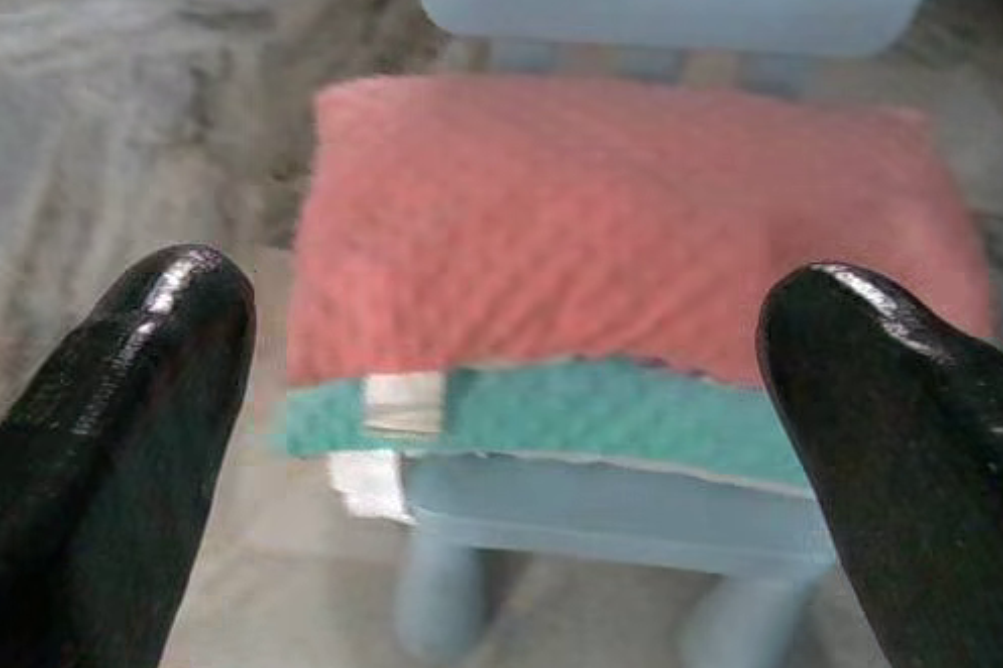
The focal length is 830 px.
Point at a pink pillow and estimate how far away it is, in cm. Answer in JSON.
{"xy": [499, 218], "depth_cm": 50.1}
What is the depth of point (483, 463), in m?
0.57
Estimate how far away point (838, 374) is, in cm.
8.8
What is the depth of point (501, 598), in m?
0.82
